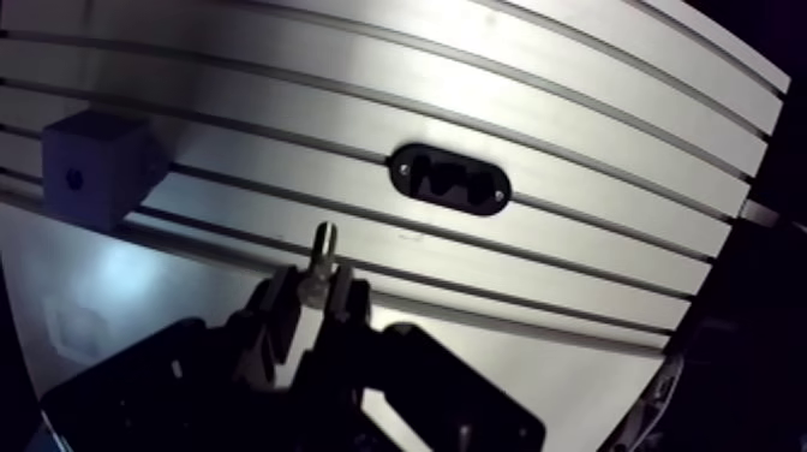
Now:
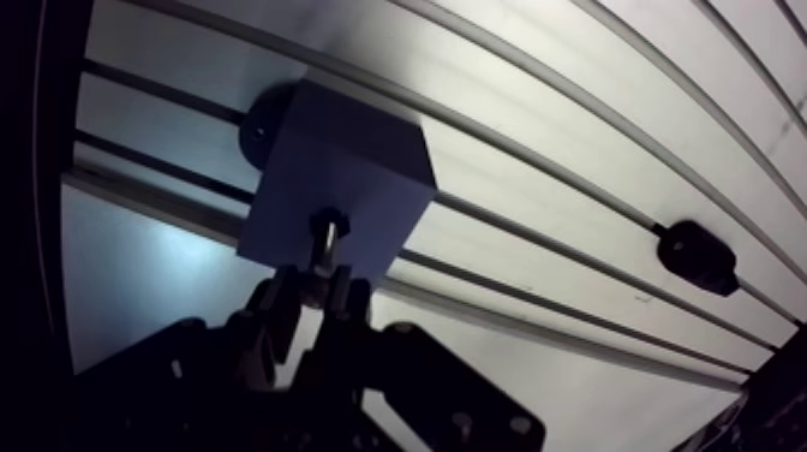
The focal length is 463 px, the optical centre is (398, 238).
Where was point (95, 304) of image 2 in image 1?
[22, 289]
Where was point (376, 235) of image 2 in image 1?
[95, 181]
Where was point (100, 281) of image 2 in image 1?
[21, 269]
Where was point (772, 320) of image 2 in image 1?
[651, 255]
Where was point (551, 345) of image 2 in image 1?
hidden
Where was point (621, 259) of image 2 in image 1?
[355, 196]
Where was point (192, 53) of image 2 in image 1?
[40, 108]
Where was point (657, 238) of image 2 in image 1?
[387, 169]
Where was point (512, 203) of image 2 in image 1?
[228, 162]
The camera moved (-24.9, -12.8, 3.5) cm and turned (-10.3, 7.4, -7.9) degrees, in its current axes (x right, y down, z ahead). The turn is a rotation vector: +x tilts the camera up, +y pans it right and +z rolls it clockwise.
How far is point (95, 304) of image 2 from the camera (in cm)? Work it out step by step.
Match in image 1: (22, 289)
Lens distortion: too large to triangulate
Estimated depth: about 31.3 cm
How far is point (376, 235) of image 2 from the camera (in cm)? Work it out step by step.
Match in image 1: (95, 181)
Lens distortion: too large to triangulate
Estimated depth: about 21.7 cm
